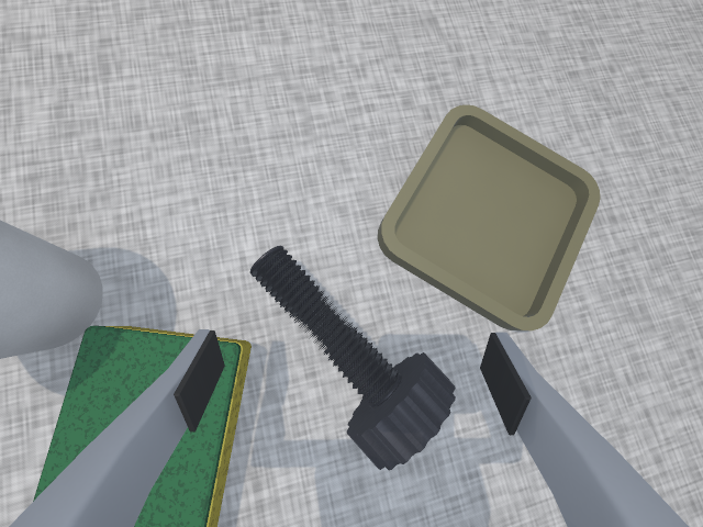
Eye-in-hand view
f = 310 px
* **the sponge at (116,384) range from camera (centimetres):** 12.4
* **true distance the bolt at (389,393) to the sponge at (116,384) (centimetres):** 10.9
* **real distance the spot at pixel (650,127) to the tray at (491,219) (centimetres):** 14.1
